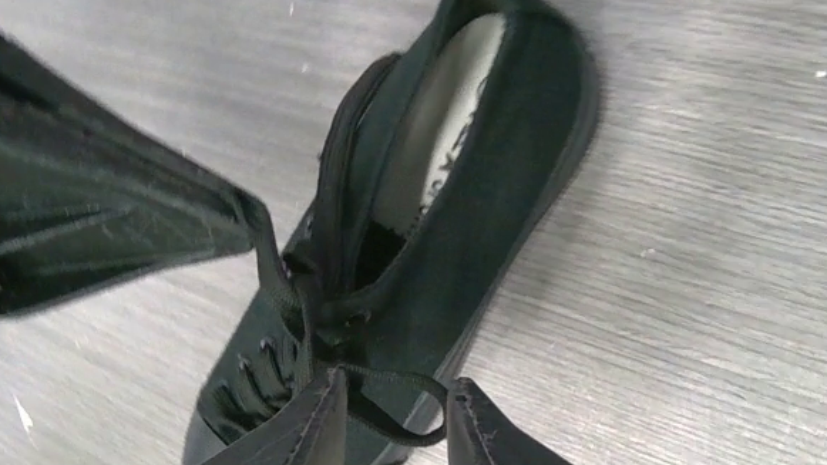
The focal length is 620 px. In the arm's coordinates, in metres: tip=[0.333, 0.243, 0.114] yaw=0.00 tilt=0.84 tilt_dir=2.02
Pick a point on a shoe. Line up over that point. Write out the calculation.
Shoe: at (463, 125)
Going straight down, the gripper lands at: (511, 321)
Error right in the picture: about -0.005 m
Error up in the picture: about 0.068 m
Picture right, in the arm's axes = (cos(yaw), sin(yaw)) = (cos(0.00), sin(0.00)) = (1.000, 0.000)
Picture up, in the arm's axes = (-sin(yaw), cos(yaw)) = (0.000, 1.000)
Move = error right * picture right + error up * picture up = -0.005 * (1.000, 0.000) + 0.068 * (0.000, 1.000) = (-0.005, 0.068) m
Target = tip + move = (0.333, 0.243) + (-0.005, 0.068) = (0.328, 0.311) m
Distance to move = sqrt((-0.005)^2 + 0.068^2) = 0.068 m
Lined up to begin with (within 0.02 m)? 0.068 >= 0.02, so no
